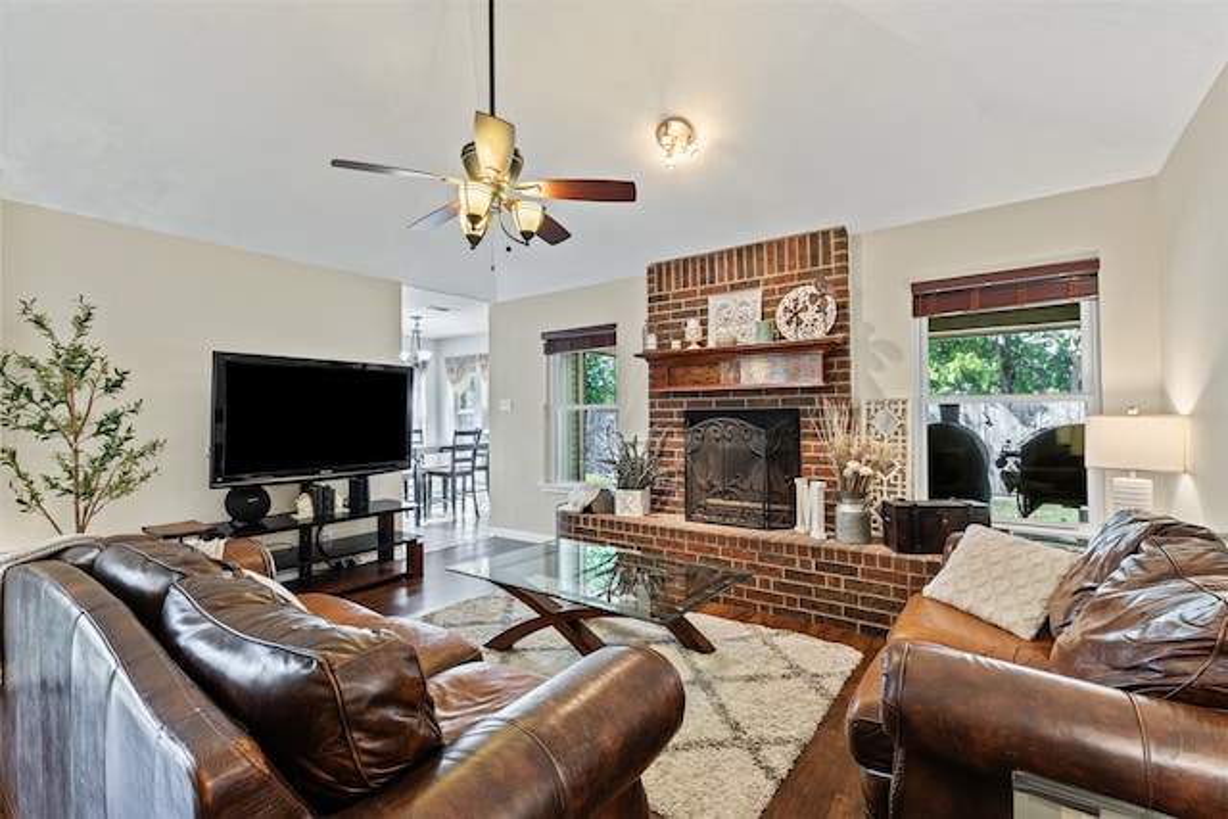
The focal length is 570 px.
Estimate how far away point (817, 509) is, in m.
3.650
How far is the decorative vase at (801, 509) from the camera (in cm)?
376.2
